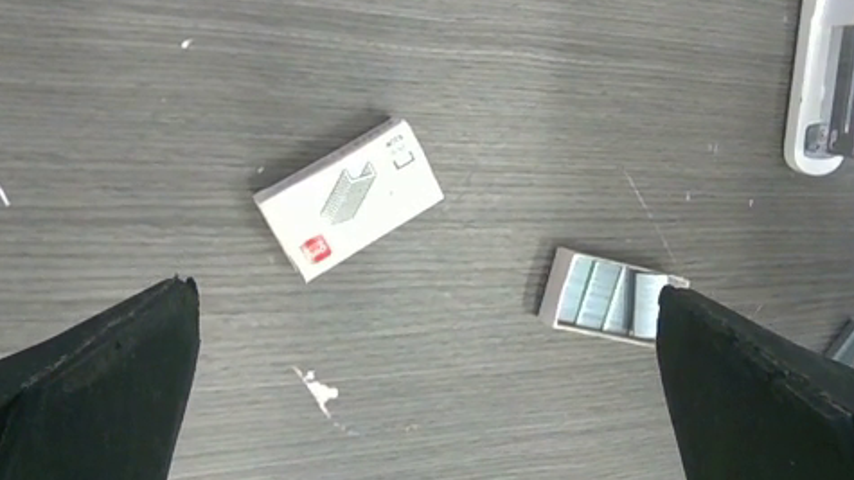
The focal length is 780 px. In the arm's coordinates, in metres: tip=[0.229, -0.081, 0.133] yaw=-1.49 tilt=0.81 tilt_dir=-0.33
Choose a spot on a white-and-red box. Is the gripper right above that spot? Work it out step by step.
White-and-red box: at (367, 187)
Going straight down, the gripper lands at: (302, 214)
Offset right in the image: about 0.022 m
Offset up in the image: about 0.007 m
Image right, in the arm's axes = (cos(yaw), sin(yaw)) = (cos(-1.49), sin(-1.49)) = (0.081, -0.997)
Image up, in the arm's axes = (-sin(yaw), cos(yaw)) = (0.997, 0.081)
Move = offset right * image right + offset up * image up = 0.022 * (0.081, -0.997) + 0.007 * (0.997, 0.081) = (0.009, -0.021) m
Goal = tip + move = (0.229, -0.081) + (0.009, -0.021) = (0.238, -0.102) m
Distance to move = sqrt(0.009^2 + (-0.021)^2) = 0.023 m
Lined up (within 0.02 m)? 0.023 >= 0.02, so no
